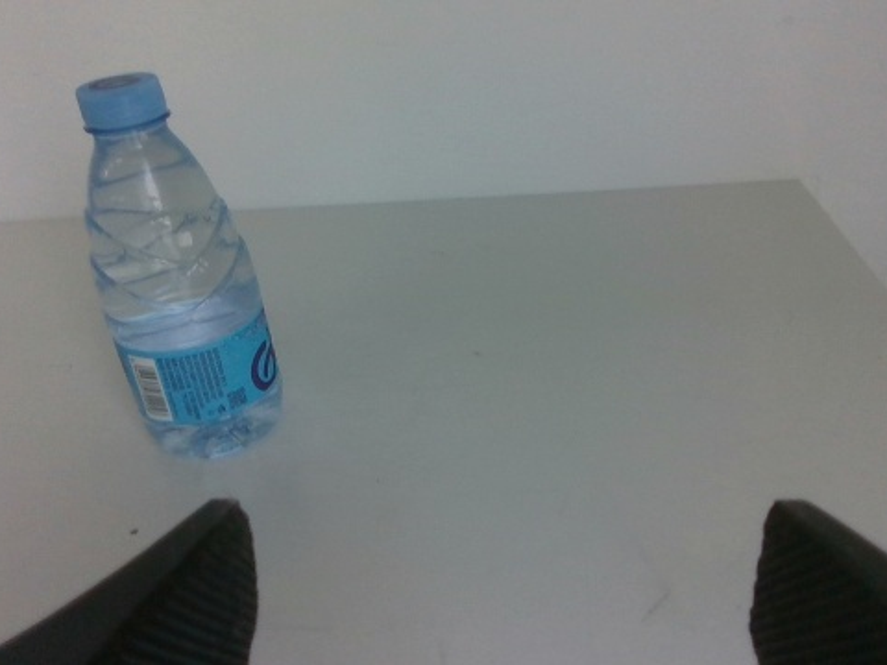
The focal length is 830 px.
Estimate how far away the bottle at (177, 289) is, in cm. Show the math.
Physical size ≈ 16.8 cm
Edges: (112, 77), (228, 453)
Apparent size = √((228 − 112)² + (453 − 77)²) = 393 px
Distance from the camera = focal length × physical size ÷ apparent size = 830 × 16.8 ÷ 393 = 35.5 cm
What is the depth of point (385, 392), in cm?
42.5
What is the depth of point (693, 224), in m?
0.58
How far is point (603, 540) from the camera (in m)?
0.32
